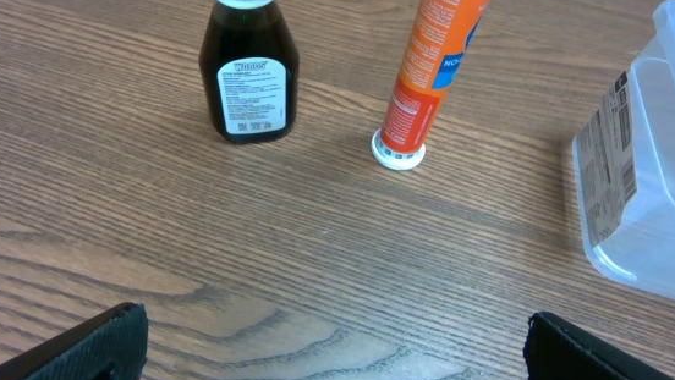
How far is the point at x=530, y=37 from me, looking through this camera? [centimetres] Around 34.5 cm.
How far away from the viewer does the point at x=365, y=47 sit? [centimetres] Around 31.1 cm.
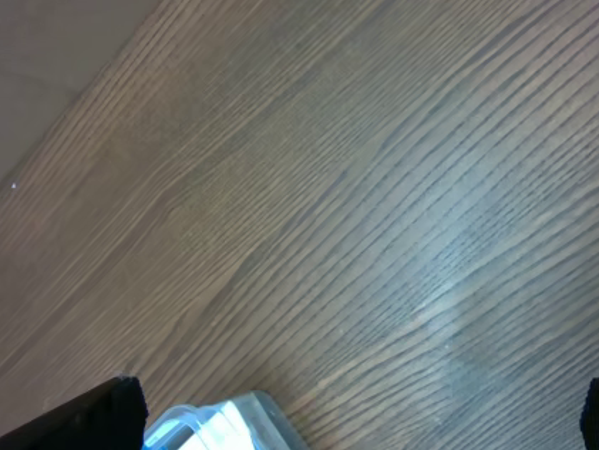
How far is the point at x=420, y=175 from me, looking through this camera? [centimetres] Around 33.8 cm.
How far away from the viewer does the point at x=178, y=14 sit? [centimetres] Around 45.1 cm.
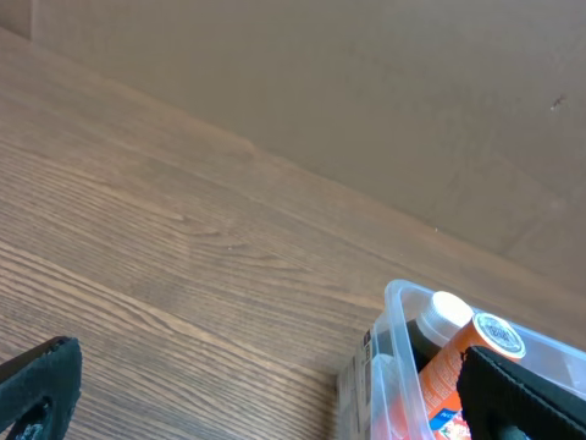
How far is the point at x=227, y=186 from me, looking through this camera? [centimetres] Around 47.7 cm.
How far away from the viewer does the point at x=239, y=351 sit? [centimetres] Around 29.8 cm.
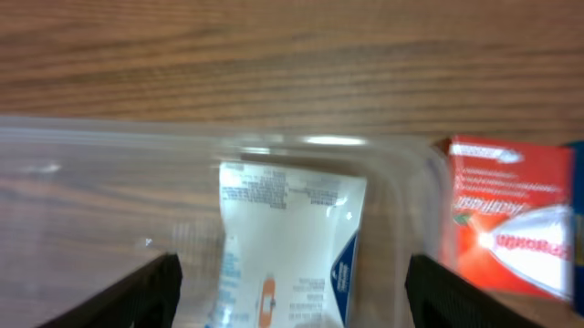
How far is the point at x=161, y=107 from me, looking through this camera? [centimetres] Around 20.8 cm.
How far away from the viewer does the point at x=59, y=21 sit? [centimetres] Around 21.4 cm.
